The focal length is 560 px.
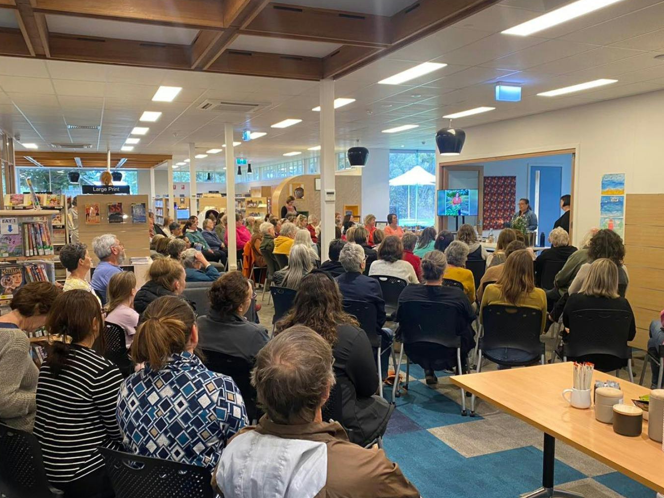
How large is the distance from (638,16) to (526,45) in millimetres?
1035

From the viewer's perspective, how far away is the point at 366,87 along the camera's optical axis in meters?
7.23

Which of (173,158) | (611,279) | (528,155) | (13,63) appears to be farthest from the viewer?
(173,158)

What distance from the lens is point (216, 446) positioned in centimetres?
191

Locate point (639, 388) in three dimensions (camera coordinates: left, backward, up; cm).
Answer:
(-138, -247, -63)

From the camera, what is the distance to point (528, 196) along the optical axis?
1492 cm

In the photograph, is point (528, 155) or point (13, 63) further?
point (528, 155)

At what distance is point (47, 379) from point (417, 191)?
62.4 feet

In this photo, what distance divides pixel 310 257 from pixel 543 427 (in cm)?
329

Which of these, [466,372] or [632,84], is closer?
[466,372]

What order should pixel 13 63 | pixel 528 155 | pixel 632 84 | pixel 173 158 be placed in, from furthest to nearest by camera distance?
1. pixel 173 158
2. pixel 528 155
3. pixel 632 84
4. pixel 13 63

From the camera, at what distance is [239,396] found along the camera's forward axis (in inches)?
77.9

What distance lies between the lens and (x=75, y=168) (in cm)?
2598

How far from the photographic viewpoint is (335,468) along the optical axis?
1.40 m

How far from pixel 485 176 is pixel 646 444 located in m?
12.8

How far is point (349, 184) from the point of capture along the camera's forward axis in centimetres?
1553

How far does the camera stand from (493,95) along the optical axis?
7.83 meters

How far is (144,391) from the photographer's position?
6.30ft

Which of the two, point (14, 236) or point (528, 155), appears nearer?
point (14, 236)

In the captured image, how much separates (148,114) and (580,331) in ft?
26.2

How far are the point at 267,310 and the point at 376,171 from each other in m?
10.0

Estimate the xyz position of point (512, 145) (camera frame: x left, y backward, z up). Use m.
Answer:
(-3.36, -10.33, 1.92)

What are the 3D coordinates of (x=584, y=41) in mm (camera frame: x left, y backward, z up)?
(-2316, -5098, 1902)
